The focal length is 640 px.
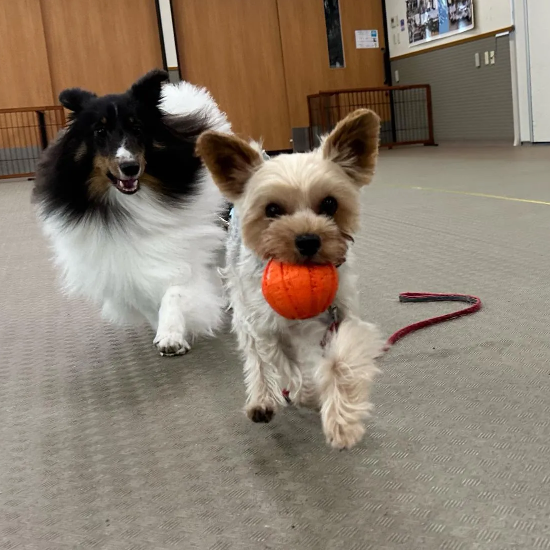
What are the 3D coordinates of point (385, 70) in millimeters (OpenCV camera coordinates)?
(1838, -3413, 10786)

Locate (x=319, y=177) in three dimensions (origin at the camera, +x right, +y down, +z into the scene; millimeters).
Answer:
(84, -187, 1233)

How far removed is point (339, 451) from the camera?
46.9 inches

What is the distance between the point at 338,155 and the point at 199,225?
0.91 metres

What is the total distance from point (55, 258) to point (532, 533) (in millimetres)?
1872

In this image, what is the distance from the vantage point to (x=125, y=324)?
2.16 meters

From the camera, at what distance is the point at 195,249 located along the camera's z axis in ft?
6.93

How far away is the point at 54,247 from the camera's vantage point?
2.14 meters

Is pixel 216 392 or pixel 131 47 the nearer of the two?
pixel 216 392

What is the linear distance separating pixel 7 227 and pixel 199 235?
279cm

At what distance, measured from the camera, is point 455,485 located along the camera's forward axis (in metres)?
1.04

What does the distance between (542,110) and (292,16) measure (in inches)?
173

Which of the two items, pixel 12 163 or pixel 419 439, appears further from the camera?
pixel 12 163

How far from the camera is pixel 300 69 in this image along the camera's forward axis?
10.4m

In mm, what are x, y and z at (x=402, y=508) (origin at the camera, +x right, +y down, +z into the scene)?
(195, 358, 995)

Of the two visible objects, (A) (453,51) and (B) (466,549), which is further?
(A) (453,51)

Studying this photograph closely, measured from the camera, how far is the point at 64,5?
9.16 meters

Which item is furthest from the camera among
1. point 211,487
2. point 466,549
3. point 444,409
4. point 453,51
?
point 453,51

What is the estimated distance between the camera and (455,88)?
9.26 m

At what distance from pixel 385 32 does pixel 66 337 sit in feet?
32.3

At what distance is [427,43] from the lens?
9655mm

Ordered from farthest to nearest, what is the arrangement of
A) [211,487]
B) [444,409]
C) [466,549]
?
[444,409], [211,487], [466,549]

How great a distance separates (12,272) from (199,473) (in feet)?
7.27
